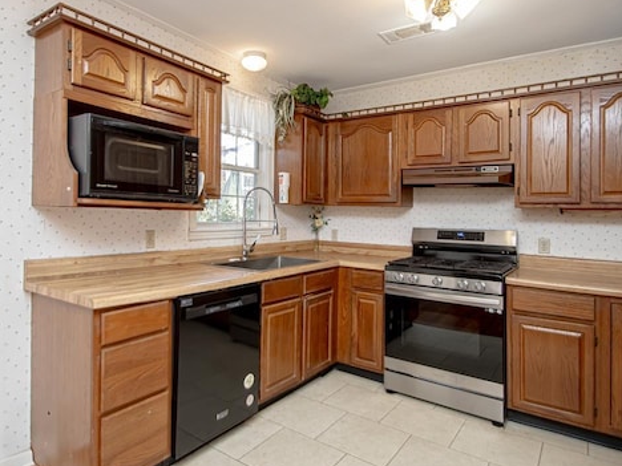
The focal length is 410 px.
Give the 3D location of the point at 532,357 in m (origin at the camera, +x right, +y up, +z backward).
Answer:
(1.32, -0.75, -2.59)

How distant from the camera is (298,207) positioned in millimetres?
3917

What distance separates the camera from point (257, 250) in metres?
3.39

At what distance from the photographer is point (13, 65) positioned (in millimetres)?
1891

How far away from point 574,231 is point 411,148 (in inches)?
50.1

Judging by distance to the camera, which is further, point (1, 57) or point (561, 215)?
point (561, 215)

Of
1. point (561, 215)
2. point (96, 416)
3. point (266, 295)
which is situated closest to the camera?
point (96, 416)

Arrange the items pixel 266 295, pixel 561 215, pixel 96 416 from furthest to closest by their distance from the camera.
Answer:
pixel 561 215 → pixel 266 295 → pixel 96 416

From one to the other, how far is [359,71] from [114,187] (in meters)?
2.34

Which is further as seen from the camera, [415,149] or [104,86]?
[415,149]

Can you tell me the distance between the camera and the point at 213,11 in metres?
2.41

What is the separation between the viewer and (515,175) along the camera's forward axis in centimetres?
292

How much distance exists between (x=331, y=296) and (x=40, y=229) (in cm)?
201

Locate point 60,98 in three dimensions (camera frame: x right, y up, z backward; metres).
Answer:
(-1.18, 0.63, -1.83)

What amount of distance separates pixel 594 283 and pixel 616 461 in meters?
0.93

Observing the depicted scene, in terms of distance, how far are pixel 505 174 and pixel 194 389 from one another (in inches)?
95.6

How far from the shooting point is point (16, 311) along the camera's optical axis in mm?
1950

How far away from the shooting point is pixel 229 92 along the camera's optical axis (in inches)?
119

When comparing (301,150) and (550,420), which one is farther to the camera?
(301,150)

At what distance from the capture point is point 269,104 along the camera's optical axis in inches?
132

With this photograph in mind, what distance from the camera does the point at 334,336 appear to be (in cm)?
327

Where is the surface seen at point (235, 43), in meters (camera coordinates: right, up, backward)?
(-0.55, 1.37, -2.88)

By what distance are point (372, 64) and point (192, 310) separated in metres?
2.42
